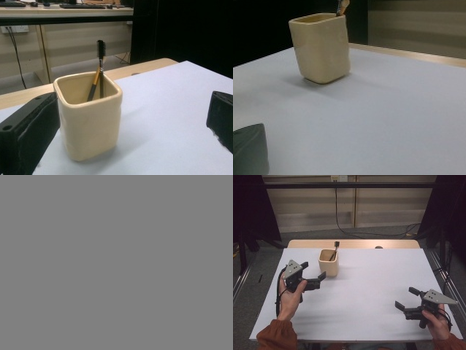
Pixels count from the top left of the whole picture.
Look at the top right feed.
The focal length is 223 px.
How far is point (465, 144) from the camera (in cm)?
24.4
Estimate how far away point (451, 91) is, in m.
0.346
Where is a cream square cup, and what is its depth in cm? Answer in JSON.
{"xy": [321, 46], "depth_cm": 37.5}
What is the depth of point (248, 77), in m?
0.494
